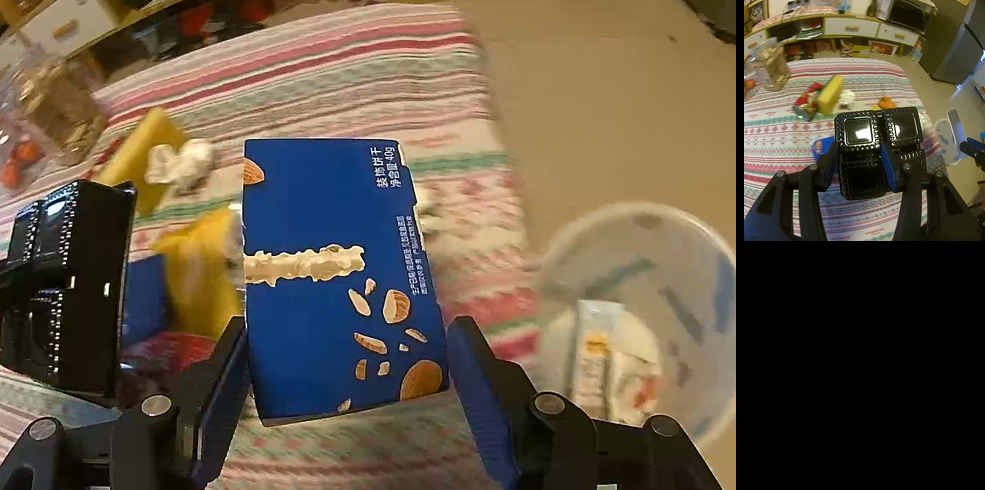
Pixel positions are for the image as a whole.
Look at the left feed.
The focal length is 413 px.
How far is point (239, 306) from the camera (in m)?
0.260
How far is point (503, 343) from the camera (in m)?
0.220
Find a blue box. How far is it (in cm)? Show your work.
Pixel: (331, 284)
Edges: (245, 283), (429, 266)
Size in pixels = sqrt((429 - 245)**2 + (283 - 266)**2) = 185 px
Physical size ~ 5.6 cm
Distance from the camera = focal length * physical size / size in pixels = 413 * 5.6 / 185 = 12.5 cm
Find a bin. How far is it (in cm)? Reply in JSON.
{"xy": [686, 284], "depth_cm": 25.8}
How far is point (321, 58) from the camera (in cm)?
39.7
